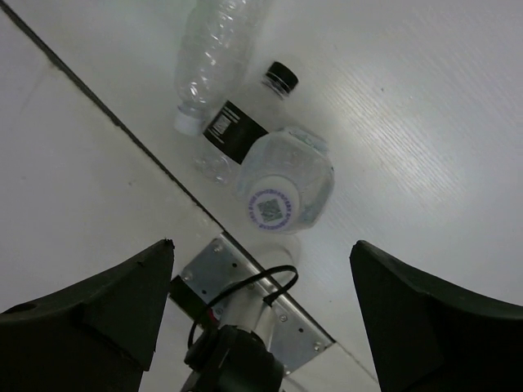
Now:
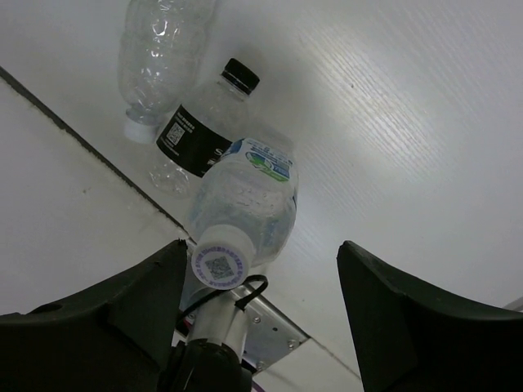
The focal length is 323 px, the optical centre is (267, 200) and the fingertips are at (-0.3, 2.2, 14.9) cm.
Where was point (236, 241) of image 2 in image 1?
[286, 186]
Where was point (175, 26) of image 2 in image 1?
[229, 30]
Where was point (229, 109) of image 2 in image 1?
[271, 104]
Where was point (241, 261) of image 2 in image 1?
[290, 203]
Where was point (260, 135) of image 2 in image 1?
[297, 128]
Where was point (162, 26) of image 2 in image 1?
[218, 30]
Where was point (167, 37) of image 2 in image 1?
[221, 39]
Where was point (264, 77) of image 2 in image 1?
[301, 80]
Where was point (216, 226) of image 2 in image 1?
[268, 177]
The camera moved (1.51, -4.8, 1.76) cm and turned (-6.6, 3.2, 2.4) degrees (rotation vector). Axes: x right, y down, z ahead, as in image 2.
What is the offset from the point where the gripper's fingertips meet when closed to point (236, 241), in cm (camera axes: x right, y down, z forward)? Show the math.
In image 1: (286, 186)
Lens distortion: small
Corrected for the turn = (286, 186) rotated by (6.6, -3.2, -2.4) degrees = (267, 148)
Parallax in y = 148 - 241 = -93 px
Pixels from centre = 148 - 200 = -52 px
Depth = (focal length × move down - pixels from centre × move ahead) / parallax = (323 × (-4.8) - (-52) × 1.76) / (-93) = (-1550.4 - (-91.52)) / (-93) = -1458.88 / (-93) = 15.7 cm
Right of the camera = (x - centre x) × depth / focal length = (236 - 267) × 15.7 / 323 = -1.5 cm
Down from the camera = (y - centre y) × depth / focal length = (241 - 200) × 15.7 / 323 = 2.0 cm
Offset = (right, down, depth) - fingertips = (-1.5, 2.0, 15.7) - (-0.3, 2.2, 14.9) = (-1.2, -0.2, 0.8) cm
If I closed now, would that point be between the fingertips? maybe
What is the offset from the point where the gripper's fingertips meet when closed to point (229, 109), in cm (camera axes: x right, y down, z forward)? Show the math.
In image 1: (271, 104)
Lens distortion: small
Corrected for the turn = (271, 104) rotated by (6.6, -3.2, -2.4) degrees = (248, 62)
Parallax in y = 62 - 109 = -47 px
Pixels from centre = 62 - 200 = -138 px
Depth = (focal length × move down - pixels from centre × move ahead) / parallax = (323 × (-4.8) - (-138) × 1.76) / (-47) = (-1550.4 - (-242.88)) / (-47) = -1307.52 / (-47) = 27.8 cm
Right of the camera = (x - centre x) × depth / focal length = (229 - 267) × 27.8 / 323 = -3.3 cm
Down from the camera = (y - centre y) × depth / focal length = (109 - 200) × 27.8 / 323 = -7.8 cm
Offset = (right, down, depth) - fingertips = (-3.3, -7.8, 27.8) - (-0.3, 2.2, 14.9) = (-3.0, -10.0, 12.9) cm
If I closed now, would that point be between the fingertips? no
